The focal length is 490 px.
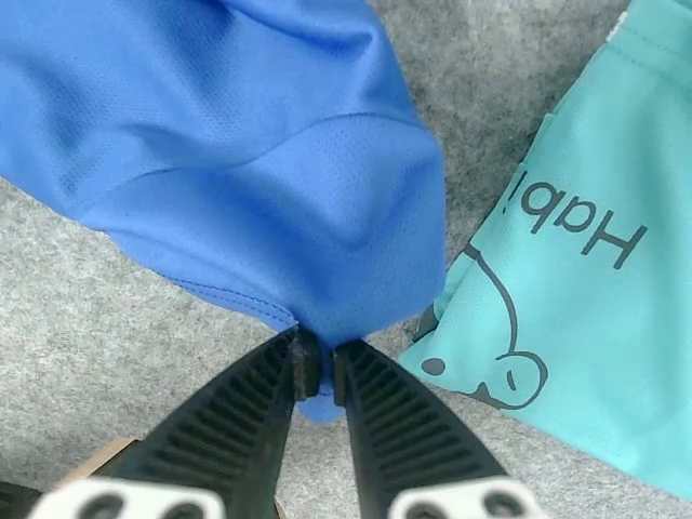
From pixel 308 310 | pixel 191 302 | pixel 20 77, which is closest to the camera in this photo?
pixel 308 310

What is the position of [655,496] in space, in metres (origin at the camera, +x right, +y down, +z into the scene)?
(0.175, 0.134, 0.271)

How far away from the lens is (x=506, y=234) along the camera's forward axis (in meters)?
0.19

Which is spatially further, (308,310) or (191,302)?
(191,302)

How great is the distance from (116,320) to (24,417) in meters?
0.08

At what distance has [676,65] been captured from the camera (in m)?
0.15

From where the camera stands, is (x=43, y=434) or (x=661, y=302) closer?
(x=661, y=302)

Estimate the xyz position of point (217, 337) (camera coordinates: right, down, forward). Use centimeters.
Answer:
(-5.8, 3.9, 23.1)

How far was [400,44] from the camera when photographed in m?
0.18

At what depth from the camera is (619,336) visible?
194mm

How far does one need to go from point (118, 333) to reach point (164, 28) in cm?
13.7

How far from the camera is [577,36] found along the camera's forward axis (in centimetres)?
18.4

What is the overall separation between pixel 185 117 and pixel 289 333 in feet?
0.30

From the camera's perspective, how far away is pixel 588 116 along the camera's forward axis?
16.4cm

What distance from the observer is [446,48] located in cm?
18.6

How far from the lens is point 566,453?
0.849 ft

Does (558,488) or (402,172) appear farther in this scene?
(558,488)

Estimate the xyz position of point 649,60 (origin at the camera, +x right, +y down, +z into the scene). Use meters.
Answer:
(0.096, -0.061, 0.154)

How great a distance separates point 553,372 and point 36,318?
9.06 inches

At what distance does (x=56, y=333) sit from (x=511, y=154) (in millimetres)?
219

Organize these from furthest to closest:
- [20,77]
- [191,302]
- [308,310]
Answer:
1. [191,302]
2. [20,77]
3. [308,310]

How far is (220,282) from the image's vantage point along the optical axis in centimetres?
16.0

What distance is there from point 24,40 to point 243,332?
0.14 metres
